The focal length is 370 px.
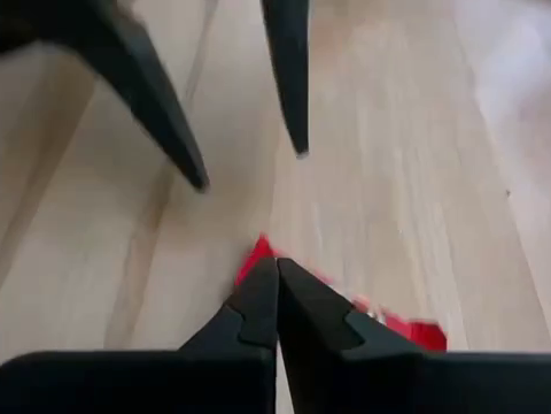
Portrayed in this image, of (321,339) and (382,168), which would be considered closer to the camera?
(321,339)

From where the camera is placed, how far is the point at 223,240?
15.4 cm

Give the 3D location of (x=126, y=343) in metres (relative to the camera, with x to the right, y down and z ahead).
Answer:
(-0.051, 0.047, 0.123)

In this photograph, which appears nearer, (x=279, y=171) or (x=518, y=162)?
(x=279, y=171)

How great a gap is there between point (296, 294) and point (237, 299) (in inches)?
0.54

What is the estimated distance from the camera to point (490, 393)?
0.123 feet

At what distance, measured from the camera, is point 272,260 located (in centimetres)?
10.5

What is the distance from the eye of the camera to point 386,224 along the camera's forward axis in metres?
0.187

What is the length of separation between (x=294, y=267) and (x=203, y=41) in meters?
0.166

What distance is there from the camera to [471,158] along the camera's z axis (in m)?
0.235

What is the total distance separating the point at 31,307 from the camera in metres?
0.119

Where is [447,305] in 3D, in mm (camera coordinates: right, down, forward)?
(77, 44, 174)

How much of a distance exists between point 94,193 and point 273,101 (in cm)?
10.8

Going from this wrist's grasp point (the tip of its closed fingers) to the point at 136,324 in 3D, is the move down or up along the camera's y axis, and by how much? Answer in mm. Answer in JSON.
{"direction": "down", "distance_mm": 22}

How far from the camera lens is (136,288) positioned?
0.437ft

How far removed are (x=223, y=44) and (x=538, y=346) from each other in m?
0.223

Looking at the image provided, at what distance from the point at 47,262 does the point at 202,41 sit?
14.9 centimetres

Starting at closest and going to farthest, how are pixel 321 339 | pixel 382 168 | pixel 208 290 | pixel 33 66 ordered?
pixel 321 339 → pixel 208 290 → pixel 33 66 → pixel 382 168

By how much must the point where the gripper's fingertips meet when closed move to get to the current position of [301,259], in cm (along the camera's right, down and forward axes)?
(0.9, 0.3, 5.2)

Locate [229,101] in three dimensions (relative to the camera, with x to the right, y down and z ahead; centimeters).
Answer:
(-2.5, -5.6, 19.5)

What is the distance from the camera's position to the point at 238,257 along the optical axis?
0.501 ft

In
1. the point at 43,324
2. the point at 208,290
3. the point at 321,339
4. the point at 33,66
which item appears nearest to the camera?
the point at 321,339

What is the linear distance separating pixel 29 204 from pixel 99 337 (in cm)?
5.9

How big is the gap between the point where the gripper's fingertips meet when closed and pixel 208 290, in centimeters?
4.4

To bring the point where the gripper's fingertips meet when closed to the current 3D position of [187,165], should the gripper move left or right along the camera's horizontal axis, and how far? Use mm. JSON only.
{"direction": "left", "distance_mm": 32}

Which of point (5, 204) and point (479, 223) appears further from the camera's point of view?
point (479, 223)

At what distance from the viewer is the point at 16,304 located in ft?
0.385
